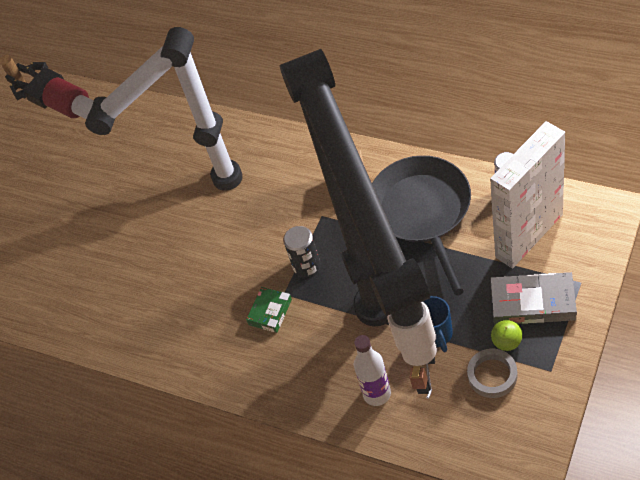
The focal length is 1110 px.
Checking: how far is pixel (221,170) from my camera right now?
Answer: 2.67 m
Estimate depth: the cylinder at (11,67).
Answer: 2.50 m
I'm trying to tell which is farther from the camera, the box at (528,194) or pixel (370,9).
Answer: pixel (370,9)
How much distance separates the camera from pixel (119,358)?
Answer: 2.50 m
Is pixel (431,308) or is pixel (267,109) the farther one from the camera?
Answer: pixel (267,109)
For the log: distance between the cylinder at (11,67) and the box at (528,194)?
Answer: 1.18 m
